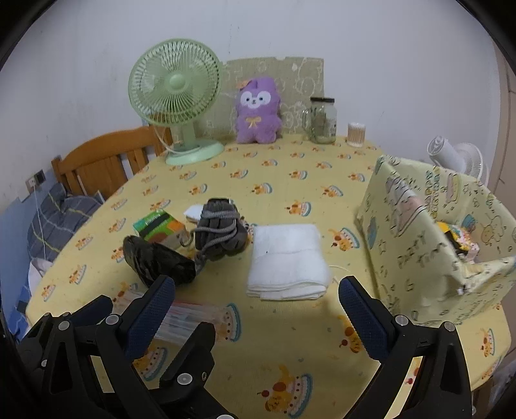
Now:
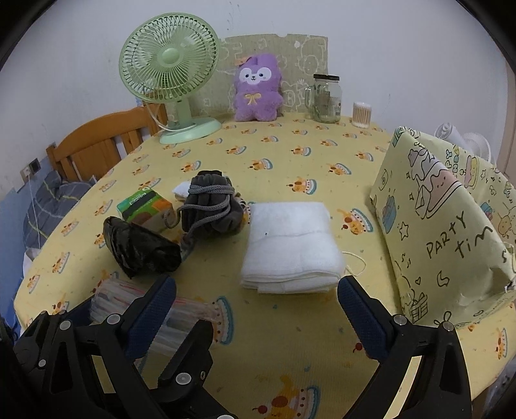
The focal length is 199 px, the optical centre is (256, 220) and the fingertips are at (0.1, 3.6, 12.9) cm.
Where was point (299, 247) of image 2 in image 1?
[294, 262]
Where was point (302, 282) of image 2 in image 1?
[296, 290]
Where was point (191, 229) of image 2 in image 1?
[204, 248]
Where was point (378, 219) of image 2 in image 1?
[364, 237]
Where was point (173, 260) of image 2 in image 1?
[190, 274]
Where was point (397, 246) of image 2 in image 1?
[377, 259]
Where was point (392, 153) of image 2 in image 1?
[374, 180]
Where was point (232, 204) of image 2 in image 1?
[238, 227]
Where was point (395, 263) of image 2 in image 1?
[376, 274]
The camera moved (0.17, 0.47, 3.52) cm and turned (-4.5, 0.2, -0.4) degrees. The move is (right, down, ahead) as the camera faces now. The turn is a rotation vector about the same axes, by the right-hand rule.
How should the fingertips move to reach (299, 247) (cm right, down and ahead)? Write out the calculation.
Same point in image 1: (294, 262)
Lens distortion: small
Without the rotation = (294, 262) rotated by (4.5, -0.2, 0.4) degrees = (293, 246)
Disparity in x = 293 - 299 = -6 px, too small to triangulate
Depth by eye ≈ 13.7 cm
Right of the camera = (x - centre x) · depth / focal length = (299 - 256) · 13.7 / 199 = 3.0 cm
Down from the camera = (y - centre y) · depth / focal length = (247 - 220) · 13.7 / 199 = 1.9 cm
From the fingertips = (right, down, depth) - fingertips = (3.0, 1.9, 13.7) - (0.1, 3.6, 12.9) = (2.9, -1.7, 0.8) cm
Between the fingers? maybe
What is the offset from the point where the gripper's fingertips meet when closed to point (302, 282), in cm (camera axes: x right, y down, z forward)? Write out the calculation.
Same point in image 1: (296, 290)
Lens distortion: small
Without the rotation = (296, 290) rotated by (4.5, -0.2, 0.4) degrees = (294, 273)
Disparity in y = 273 - 282 = -9 px, too small to triangulate
Depth by eye ≈ 12.6 cm
Right of the camera ≈ 3.1 cm
Down from the camera ≈ 4.1 cm
From the fingertips = (right, down, depth) - fingertips = (3.1, 4.1, 12.6) - (0.1, 3.6, 12.9) = (3.0, 0.5, -0.3) cm
Between the fingers? maybe
